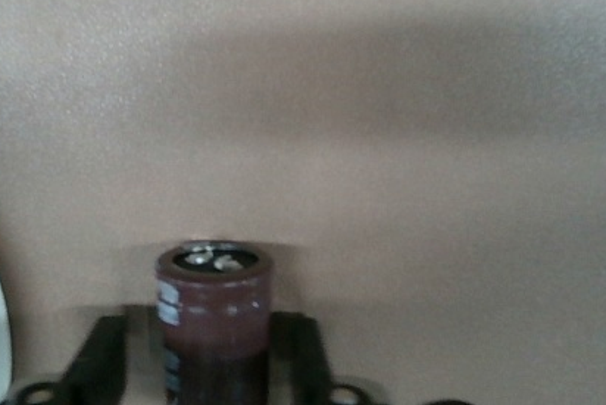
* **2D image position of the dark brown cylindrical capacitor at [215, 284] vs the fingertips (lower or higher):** higher
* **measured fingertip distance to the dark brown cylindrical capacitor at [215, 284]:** 48 millimeters
